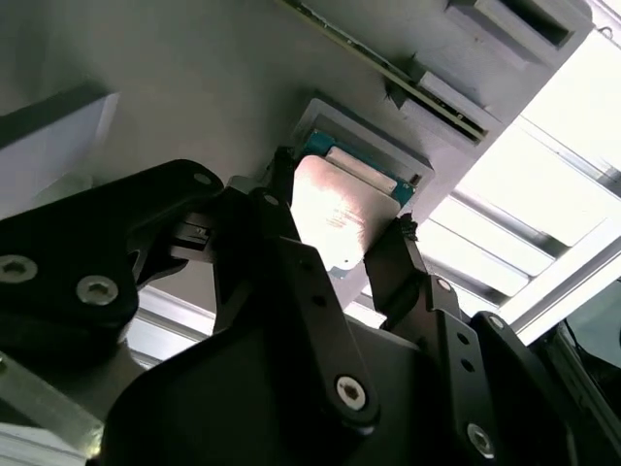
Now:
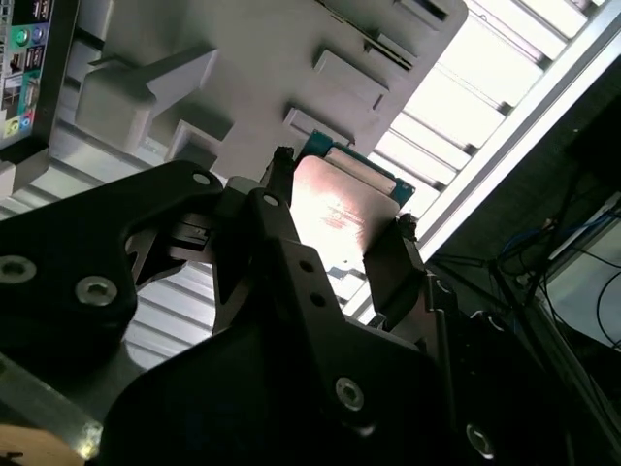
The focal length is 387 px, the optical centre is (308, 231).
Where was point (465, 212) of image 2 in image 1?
[535, 330]
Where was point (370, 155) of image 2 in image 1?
hidden
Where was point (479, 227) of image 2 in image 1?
hidden
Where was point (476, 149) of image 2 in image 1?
[565, 247]
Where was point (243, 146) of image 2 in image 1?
hidden
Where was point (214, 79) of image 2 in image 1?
[119, 144]
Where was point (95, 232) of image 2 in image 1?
on the gripper
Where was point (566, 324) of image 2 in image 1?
[585, 351]
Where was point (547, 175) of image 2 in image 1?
hidden
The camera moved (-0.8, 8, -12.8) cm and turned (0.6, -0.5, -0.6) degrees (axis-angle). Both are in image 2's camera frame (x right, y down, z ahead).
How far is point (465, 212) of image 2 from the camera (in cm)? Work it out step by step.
In image 1: (535, 330)
Lens distortion: small
With the camera's turn undone = (535, 330) rotated by (-0.6, 0.5, 0.6) degrees = (539, 337)
Parallax in y = 337 - 212 = 125 px
Pixels from centre = 337 - 231 = 106 px
Depth = (focal length * move down - pixels from centre * move ahead) / parallax = (387 * 8 - 106 * (-12.8)) / 125 = (3096 - (-1356.8)) / 125 = 4452.8 / 125 = 35.6 cm
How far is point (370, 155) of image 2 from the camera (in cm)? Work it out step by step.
In image 1: hidden, so can't triangulate
Depth ≈ 33.0 cm
